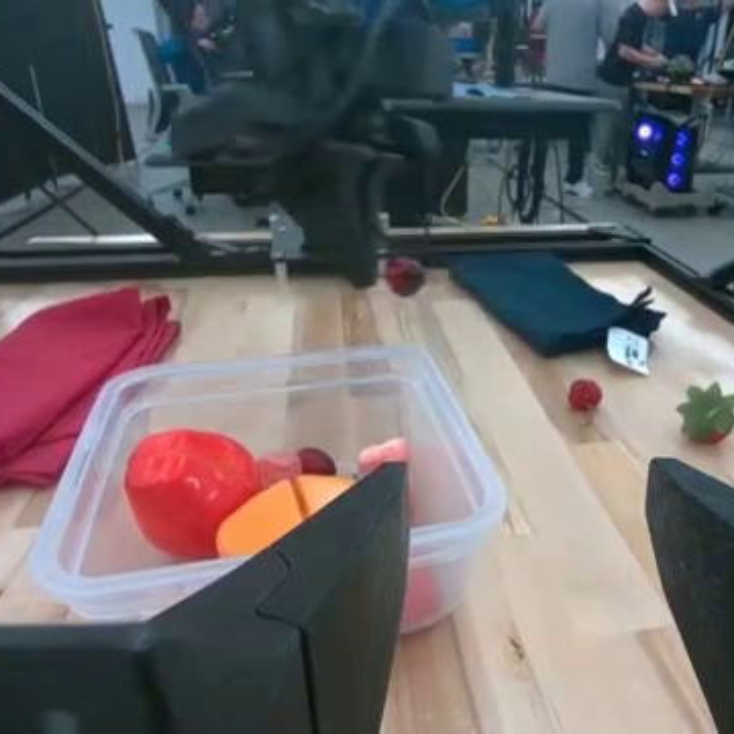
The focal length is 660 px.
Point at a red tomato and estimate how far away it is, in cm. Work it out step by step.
Pixel: (190, 472)
Opposite edges: (149, 539), (220, 434)
Size in the image = sqrt((220 - 149)^2 + (539 - 434)^2) = 127 px
Physical size ≈ 5.5 cm
Depth = focal length * physical size / size in the image = 660 * 5.5 / 127 = 28.6 cm
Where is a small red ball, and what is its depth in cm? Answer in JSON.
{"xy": [584, 390], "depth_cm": 46.2}
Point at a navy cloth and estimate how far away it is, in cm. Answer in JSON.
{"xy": [527, 286], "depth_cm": 64.6}
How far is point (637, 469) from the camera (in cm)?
40.1
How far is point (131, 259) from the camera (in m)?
0.683
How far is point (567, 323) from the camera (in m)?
0.558
